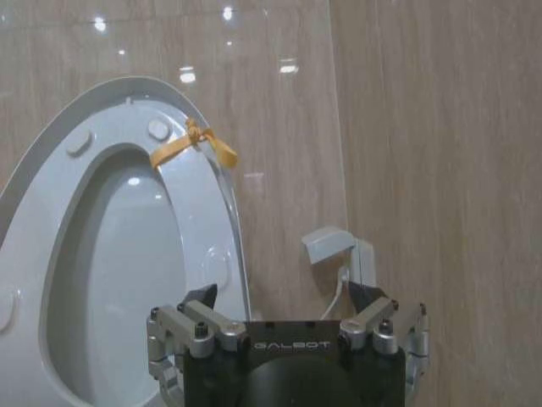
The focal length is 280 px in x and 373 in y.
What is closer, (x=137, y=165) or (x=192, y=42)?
(x=137, y=165)

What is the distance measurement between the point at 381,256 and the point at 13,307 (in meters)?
0.693

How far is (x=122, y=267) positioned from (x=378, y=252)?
22.43 inches

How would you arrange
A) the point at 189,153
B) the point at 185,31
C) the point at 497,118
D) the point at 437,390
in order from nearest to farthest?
1. the point at 497,118
2. the point at 189,153
3. the point at 437,390
4. the point at 185,31

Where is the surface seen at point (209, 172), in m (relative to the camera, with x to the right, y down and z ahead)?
(-0.101, -0.042, 0.434)

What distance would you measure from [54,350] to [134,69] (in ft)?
1.830

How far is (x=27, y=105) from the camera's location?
0.703m

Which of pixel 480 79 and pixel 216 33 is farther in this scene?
pixel 216 33

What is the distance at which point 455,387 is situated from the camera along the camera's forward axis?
45.8 cm

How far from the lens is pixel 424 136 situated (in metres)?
0.483

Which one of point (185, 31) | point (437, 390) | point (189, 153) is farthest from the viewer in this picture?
point (185, 31)

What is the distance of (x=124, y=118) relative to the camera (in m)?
0.461

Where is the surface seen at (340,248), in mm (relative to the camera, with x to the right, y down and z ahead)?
(152, 68, 619)

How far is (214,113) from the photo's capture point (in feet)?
2.453

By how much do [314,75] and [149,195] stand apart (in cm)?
52.3

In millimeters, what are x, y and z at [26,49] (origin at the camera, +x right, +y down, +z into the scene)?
(-638, -306, 705)

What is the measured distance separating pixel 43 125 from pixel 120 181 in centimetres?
43.1

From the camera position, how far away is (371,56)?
0.653 m

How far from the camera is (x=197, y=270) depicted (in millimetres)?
394

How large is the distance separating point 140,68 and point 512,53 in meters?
0.777

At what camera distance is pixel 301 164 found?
0.757 meters

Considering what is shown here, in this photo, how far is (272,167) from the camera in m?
0.751
